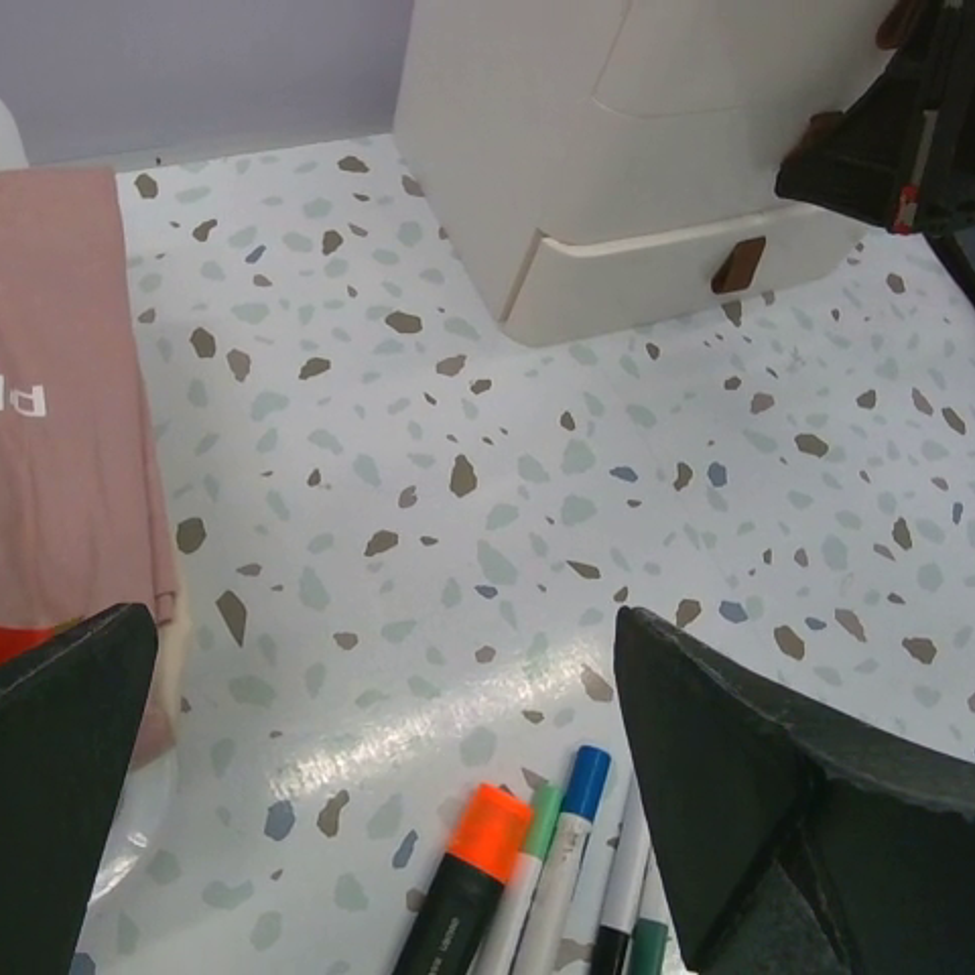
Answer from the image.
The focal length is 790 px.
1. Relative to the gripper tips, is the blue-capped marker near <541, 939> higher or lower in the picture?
lower
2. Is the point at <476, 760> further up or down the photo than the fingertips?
down
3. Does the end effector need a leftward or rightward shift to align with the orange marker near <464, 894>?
right
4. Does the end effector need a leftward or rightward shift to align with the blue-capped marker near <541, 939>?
right
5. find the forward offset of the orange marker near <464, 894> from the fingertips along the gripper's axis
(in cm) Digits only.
0.9
